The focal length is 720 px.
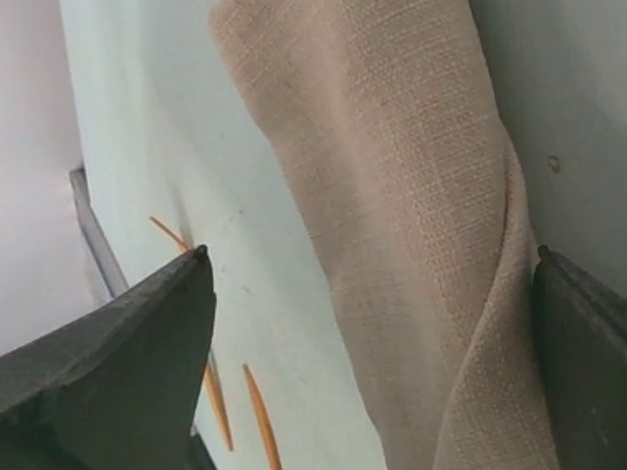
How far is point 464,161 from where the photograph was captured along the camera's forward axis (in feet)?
0.473

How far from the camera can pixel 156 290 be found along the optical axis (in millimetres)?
118

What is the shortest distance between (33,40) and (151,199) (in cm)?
31.3

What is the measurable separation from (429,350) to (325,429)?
180 mm

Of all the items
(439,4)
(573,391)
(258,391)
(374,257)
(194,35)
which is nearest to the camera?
(573,391)

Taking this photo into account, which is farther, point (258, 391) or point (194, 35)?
point (258, 391)

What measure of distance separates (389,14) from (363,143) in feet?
0.095

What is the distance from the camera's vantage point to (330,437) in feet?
1.079

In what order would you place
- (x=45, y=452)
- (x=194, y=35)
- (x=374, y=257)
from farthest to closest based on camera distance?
(x=194, y=35)
(x=374, y=257)
(x=45, y=452)

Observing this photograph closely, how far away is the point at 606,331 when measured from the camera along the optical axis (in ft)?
0.326

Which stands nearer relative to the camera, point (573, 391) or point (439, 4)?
point (573, 391)

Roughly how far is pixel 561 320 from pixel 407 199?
0.140 ft

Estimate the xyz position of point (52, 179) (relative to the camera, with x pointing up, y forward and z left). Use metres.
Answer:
(0.065, 0.846, 0.298)

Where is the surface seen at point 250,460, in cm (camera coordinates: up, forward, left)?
(-14.4, 47.5, 3.9)

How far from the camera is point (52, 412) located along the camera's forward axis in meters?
0.078

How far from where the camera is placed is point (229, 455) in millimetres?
533

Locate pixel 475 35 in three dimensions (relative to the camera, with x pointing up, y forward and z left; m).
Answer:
(0.042, 0.144, -0.034)

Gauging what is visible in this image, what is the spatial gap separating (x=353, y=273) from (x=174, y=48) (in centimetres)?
22.1

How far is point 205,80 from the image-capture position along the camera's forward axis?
13.20 inches

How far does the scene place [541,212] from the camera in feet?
0.518

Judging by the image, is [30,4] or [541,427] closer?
[541,427]

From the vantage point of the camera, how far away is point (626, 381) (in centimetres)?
9.2

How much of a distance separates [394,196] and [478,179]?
1.9 cm
